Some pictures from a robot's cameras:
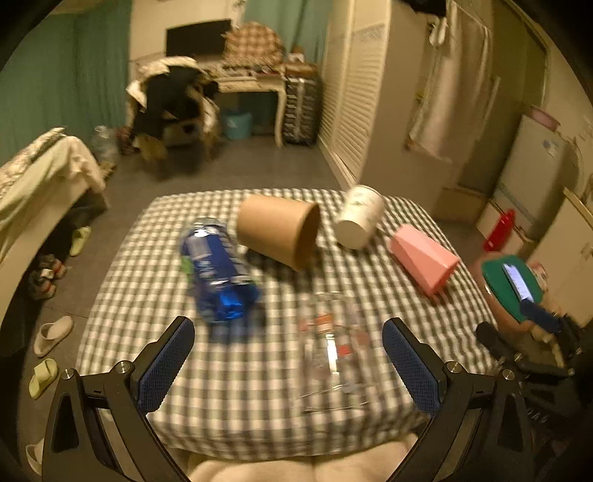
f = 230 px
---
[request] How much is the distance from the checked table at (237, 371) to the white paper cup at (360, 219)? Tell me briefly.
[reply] Straight line: 24 cm.
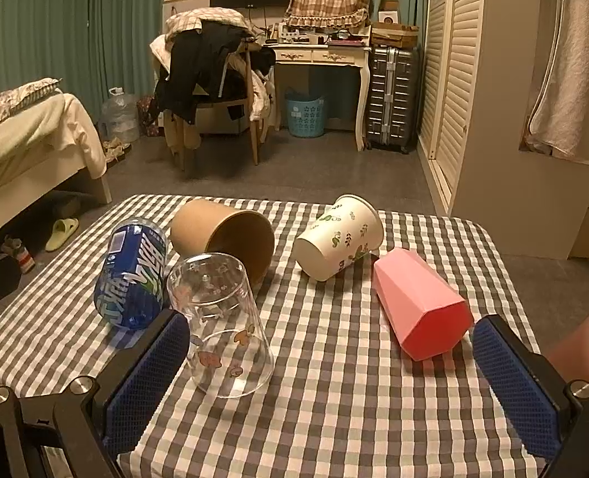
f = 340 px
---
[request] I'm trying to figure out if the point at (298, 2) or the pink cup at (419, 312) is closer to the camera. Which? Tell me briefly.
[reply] the pink cup at (419, 312)
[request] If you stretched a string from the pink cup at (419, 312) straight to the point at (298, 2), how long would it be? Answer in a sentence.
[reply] I get 246 cm.
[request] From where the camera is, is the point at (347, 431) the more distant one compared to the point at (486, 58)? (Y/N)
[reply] N
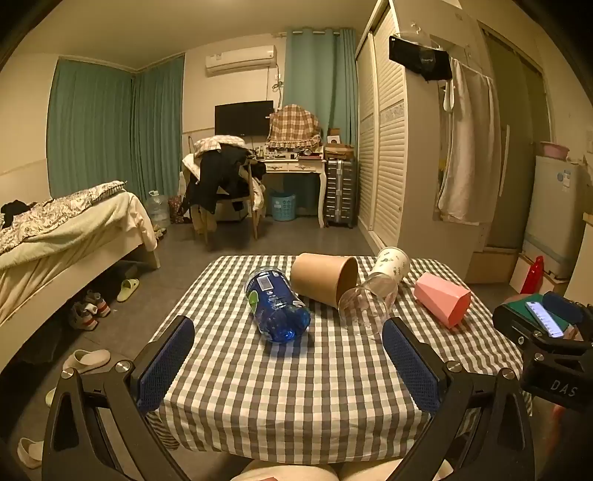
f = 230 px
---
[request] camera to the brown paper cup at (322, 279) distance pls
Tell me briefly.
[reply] Roughly 32 cm from the viewpoint.
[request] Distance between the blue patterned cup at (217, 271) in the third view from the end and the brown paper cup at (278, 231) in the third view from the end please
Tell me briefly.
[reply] Roughly 8 cm in a straight line.
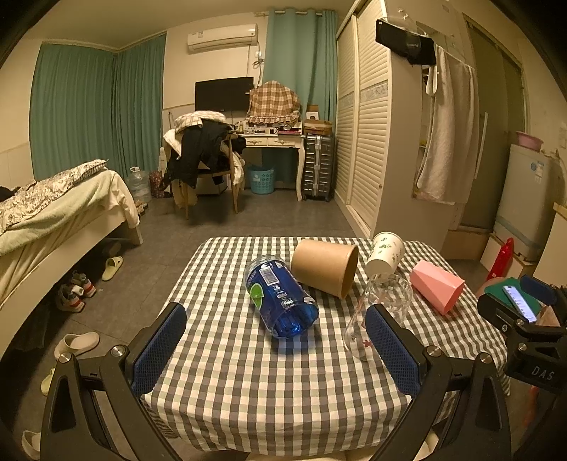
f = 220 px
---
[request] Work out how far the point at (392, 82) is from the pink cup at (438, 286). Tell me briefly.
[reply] roughly 109 cm
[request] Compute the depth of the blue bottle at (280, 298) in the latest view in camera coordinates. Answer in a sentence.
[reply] The depth is 24 cm.
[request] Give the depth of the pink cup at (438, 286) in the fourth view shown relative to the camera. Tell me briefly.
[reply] About 27 cm.
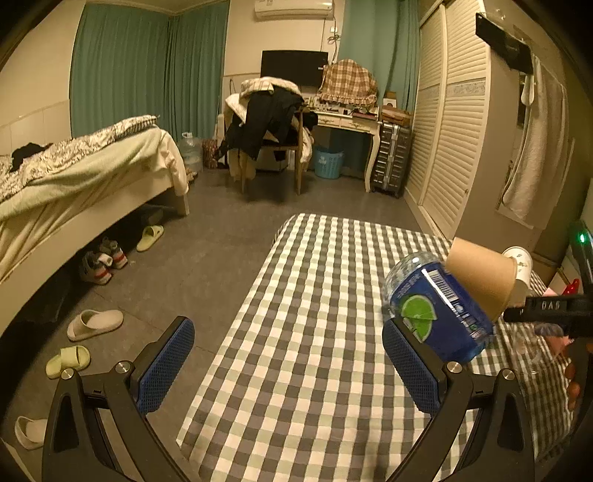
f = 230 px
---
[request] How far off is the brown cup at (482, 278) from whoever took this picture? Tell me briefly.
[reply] 17 cm or so.
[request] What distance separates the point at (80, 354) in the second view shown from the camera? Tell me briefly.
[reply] Roughly 26 cm.
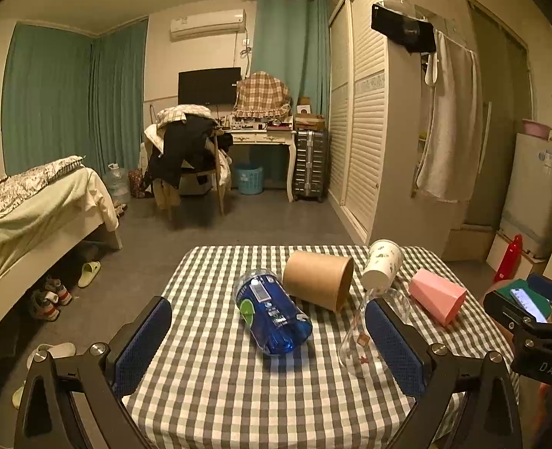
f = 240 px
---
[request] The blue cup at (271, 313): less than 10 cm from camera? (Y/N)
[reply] N
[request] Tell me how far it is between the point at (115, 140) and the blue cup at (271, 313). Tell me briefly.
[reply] About 343 cm, straight-line.
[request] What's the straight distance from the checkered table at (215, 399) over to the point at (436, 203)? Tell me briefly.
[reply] Best guess: 142 cm.
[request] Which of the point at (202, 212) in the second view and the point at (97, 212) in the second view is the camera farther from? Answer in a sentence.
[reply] The point at (97, 212) in the second view is deeper.
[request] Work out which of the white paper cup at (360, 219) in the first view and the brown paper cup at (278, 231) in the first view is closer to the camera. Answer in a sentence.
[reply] The brown paper cup is closest.
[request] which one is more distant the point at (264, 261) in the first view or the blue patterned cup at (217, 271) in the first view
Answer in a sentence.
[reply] The point at (264, 261) in the first view is further.
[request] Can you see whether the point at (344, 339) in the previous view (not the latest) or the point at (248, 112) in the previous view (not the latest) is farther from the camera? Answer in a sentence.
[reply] The point at (248, 112) in the previous view (not the latest) is further away.
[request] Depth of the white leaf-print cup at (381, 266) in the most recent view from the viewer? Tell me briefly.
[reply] Maybe 35 cm.
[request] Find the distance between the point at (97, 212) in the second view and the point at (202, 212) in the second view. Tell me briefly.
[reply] roughly 151 cm
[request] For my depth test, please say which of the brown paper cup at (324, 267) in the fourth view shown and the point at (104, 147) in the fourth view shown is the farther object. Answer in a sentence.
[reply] The point at (104, 147) in the fourth view shown, it's more distant.
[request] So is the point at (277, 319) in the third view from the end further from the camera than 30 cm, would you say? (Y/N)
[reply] N
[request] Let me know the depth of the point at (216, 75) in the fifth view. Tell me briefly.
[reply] 213 cm.
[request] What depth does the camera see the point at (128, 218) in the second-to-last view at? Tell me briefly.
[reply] 138 cm from the camera.
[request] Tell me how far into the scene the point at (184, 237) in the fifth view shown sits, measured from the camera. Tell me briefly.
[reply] Depth: 122 cm.
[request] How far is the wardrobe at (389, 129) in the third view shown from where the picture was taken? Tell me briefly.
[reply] About 135 cm.
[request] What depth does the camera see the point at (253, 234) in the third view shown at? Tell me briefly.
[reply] Approximately 217 cm.
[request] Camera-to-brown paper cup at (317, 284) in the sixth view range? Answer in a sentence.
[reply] I'd say 30 cm.
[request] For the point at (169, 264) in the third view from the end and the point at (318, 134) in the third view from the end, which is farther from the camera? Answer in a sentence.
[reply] The point at (318, 134) in the third view from the end sits farther back.
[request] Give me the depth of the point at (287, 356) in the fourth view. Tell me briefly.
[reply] 24 cm.
